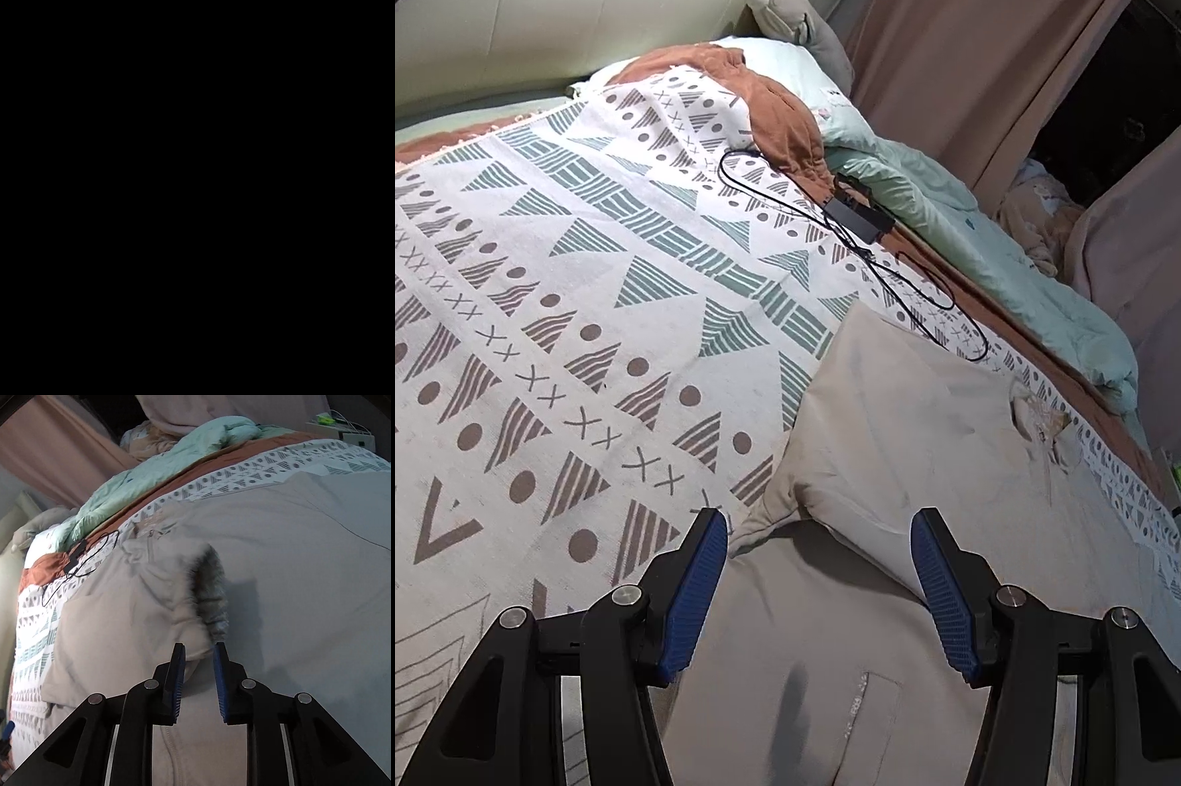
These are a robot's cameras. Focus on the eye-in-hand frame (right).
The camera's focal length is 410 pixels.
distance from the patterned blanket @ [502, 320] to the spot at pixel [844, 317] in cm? The segment joining the patterned blanket @ [502, 320] and the spot at pixel [844, 317] has a length of 33.3 cm.
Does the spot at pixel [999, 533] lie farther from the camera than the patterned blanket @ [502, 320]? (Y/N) Y.
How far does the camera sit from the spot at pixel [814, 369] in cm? The distance from the camera to the spot at pixel [814, 369] is 35.5 cm.
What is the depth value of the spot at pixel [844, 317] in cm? From the viewpoint of this photo, the spot at pixel [844, 317] is 43.6 cm away.
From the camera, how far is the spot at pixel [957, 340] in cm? Seen from the camera, the spot at pixel [957, 340] lies at a depth of 54.1 cm.
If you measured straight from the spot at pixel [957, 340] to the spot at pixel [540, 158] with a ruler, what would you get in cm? The straight-line distance between the spot at pixel [957, 340] and the spot at pixel [540, 158] is 59.7 cm.
